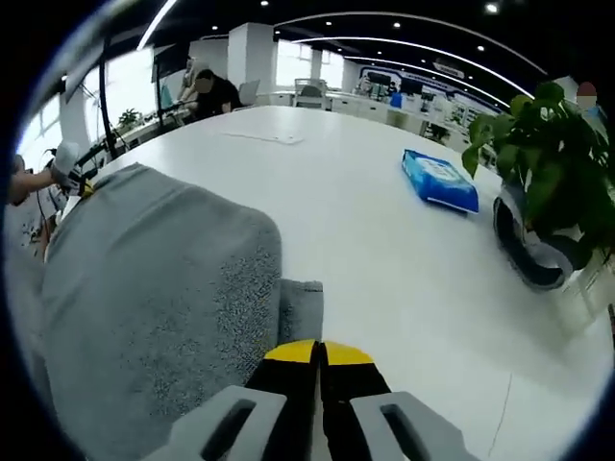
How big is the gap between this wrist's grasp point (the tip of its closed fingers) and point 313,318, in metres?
0.01

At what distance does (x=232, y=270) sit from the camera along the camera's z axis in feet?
0.50

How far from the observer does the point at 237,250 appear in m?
0.17

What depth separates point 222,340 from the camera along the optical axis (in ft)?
0.38

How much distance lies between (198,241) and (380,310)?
0.17 meters

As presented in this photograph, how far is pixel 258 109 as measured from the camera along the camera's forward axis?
2.944ft

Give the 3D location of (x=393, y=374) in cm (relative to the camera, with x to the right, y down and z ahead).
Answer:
(5.1, 8.4, 10.6)

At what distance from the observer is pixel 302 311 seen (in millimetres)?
136

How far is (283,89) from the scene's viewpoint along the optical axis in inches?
161.73

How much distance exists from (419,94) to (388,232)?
20.132 ft

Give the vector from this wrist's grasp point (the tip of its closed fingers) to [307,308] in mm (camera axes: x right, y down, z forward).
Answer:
(-16, -11, 10)

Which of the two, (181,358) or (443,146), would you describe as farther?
(443,146)

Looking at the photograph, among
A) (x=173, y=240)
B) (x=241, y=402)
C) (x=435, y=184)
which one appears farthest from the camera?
(x=435, y=184)

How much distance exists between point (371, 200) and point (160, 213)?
275 millimetres

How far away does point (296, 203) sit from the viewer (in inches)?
9.22

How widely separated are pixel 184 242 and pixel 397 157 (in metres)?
0.44

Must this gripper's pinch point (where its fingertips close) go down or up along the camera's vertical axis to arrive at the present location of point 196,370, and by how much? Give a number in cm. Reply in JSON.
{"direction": "down", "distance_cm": 2.6}

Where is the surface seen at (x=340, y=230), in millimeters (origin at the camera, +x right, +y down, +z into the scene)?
(26, -14, 203)

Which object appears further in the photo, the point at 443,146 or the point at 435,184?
the point at 443,146

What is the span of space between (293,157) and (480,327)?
0.37 m

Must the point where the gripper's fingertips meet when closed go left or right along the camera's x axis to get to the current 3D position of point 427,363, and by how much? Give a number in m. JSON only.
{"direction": "right", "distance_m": 0.068}

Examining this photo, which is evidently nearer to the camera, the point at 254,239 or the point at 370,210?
the point at 254,239

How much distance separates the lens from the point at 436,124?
1950mm

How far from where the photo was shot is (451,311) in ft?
0.46

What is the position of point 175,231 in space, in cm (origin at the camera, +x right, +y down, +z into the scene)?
(-15.0, -1.4, 18.1)

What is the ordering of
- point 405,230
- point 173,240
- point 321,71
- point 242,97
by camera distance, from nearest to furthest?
point 173,240, point 405,230, point 242,97, point 321,71

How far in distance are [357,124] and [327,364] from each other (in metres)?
0.80
